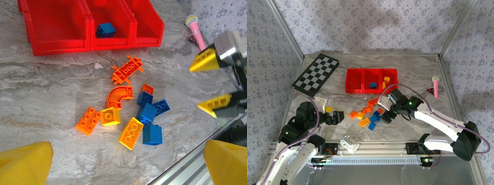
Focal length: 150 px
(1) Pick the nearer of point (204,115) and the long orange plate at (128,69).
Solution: the long orange plate at (128,69)
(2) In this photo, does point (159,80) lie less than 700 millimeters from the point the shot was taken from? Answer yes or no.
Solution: yes
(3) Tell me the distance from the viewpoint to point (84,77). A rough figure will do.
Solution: about 353 millimeters
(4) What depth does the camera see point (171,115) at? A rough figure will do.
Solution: about 422 millimeters
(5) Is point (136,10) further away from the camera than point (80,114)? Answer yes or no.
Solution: yes
